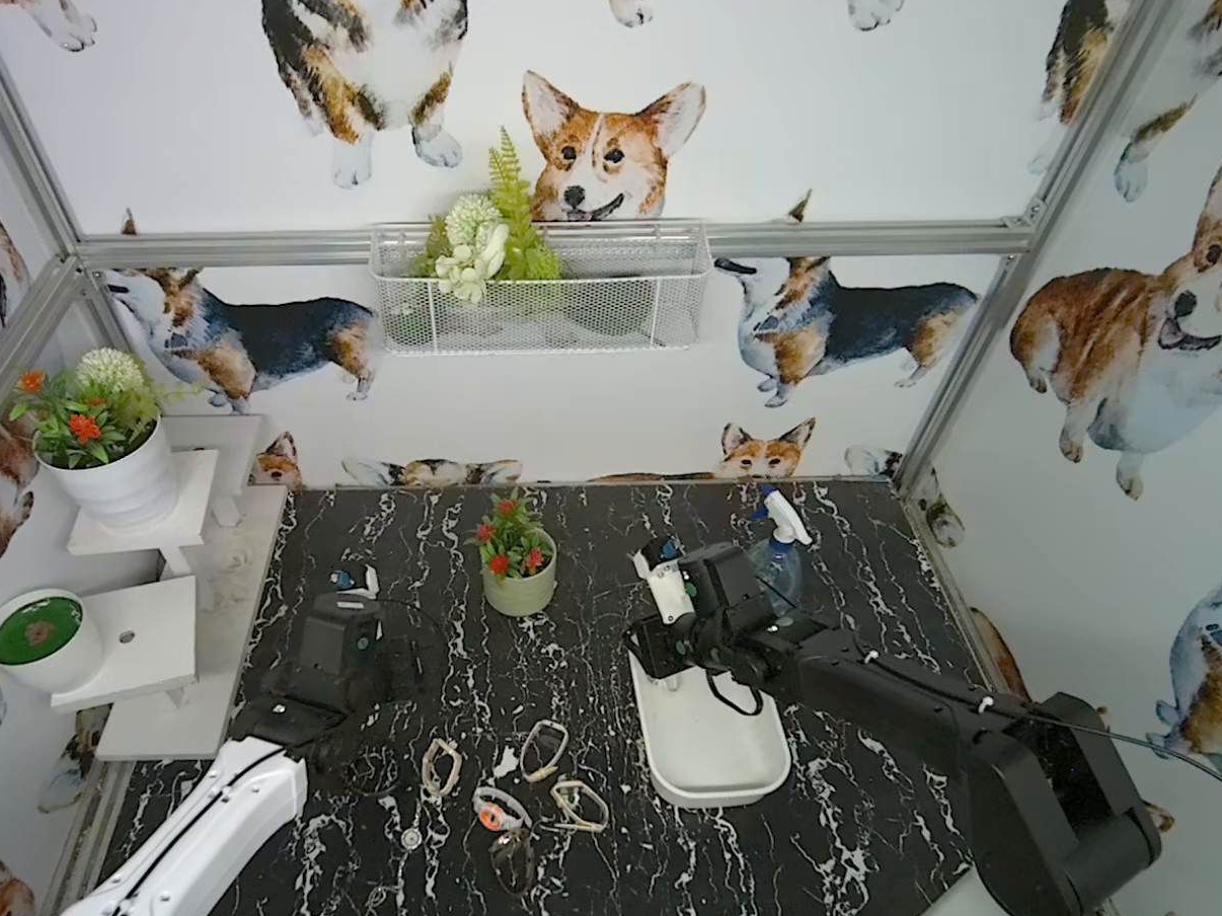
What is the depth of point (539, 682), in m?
1.014
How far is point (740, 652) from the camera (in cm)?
68.4
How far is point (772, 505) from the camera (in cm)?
97.5
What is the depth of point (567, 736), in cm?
94.1
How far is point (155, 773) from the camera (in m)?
0.935
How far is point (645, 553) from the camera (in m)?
0.843
